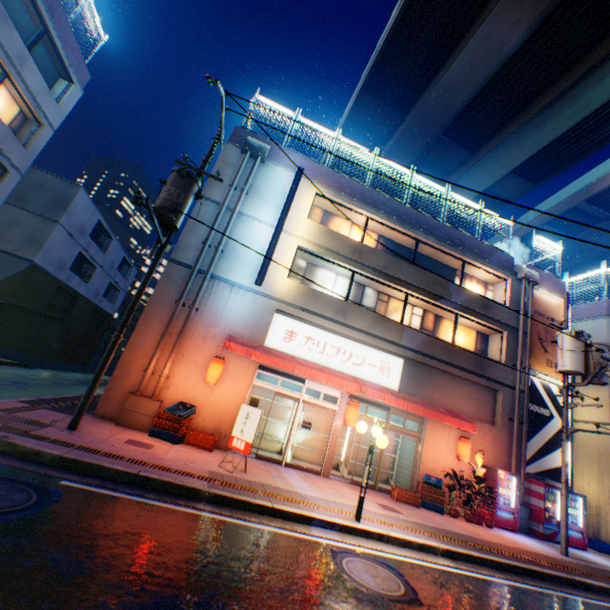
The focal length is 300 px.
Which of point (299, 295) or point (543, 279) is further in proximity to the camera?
point (543, 279)

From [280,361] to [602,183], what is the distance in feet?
99.4

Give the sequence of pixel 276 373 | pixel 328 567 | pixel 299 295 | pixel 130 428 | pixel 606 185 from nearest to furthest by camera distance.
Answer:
pixel 328 567 < pixel 130 428 < pixel 276 373 < pixel 299 295 < pixel 606 185

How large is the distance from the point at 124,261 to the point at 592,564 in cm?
3972

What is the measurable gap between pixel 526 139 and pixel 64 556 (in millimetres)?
30233

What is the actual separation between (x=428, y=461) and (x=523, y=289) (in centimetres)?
1011

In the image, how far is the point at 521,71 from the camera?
19.8m

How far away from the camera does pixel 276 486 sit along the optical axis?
7.90 m

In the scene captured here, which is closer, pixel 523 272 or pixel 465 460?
pixel 465 460

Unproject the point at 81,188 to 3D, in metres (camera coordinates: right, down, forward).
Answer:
(-15.29, -7.99, 20.86)

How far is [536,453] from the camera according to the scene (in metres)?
13.7

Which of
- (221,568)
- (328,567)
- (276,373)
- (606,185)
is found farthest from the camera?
(606,185)

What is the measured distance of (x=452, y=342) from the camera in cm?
1434

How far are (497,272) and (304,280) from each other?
10.3 meters

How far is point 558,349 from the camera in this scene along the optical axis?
1202cm

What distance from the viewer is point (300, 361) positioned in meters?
11.6

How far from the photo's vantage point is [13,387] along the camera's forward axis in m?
11.2

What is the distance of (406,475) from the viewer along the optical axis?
1274 centimetres

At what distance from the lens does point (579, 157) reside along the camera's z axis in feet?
77.9

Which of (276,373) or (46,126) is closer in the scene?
(276,373)

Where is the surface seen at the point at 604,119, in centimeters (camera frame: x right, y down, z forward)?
(2072, -1281, 2108)

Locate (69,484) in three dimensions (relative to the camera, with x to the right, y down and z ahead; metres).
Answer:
(-3.88, 2.95, 5.02)

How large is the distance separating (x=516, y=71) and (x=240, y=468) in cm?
2756
